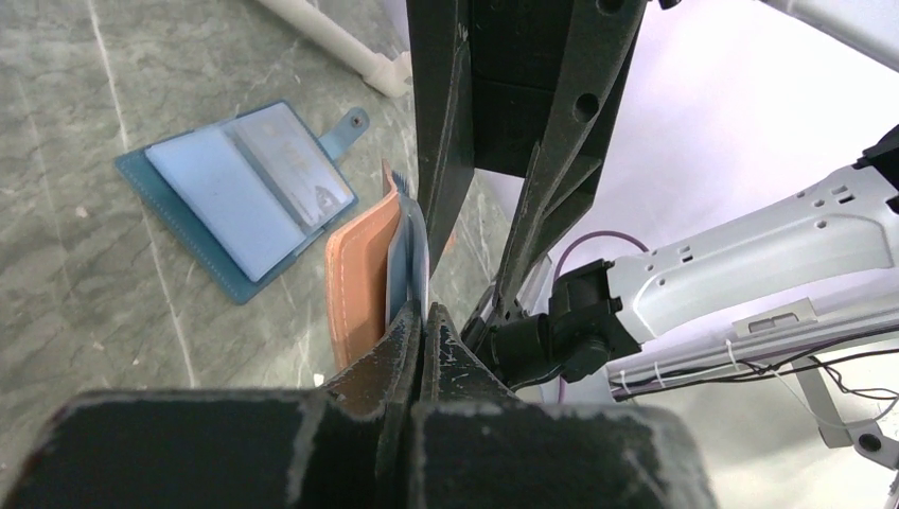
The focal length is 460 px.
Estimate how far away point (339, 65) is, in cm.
46.4
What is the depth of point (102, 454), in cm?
3.1
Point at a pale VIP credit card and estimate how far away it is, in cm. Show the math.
Pixel: (295, 167)
Opposite edges: (254, 113), (332, 217)
Size in pixels = √((332 − 254)² + (217 − 113)²) = 130 px
Actual size ≈ 9.4 cm
Depth = focal length × actual size / size in pixels = 460 × 9.4 / 130 = 33.3 cm
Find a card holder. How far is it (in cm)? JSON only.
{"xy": [200, 238], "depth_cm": 26.6}
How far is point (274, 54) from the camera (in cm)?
39.0
